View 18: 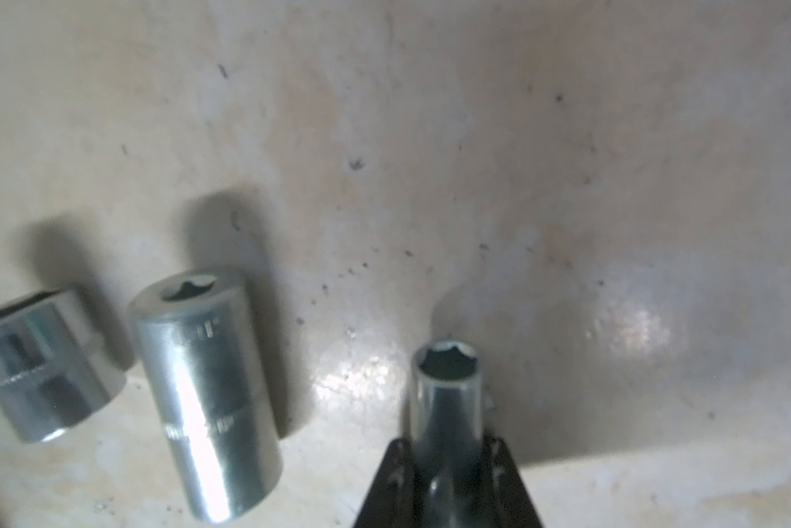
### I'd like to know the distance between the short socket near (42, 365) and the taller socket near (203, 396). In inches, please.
1.4 inches

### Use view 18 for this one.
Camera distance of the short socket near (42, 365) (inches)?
3.2 inches

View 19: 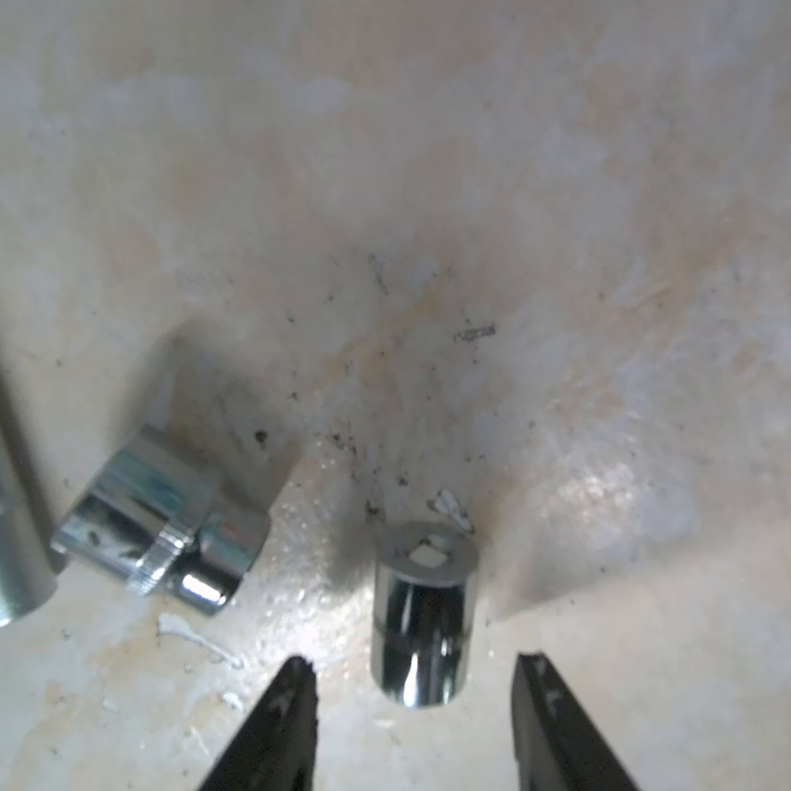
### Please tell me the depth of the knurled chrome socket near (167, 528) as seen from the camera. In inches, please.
3.4 inches

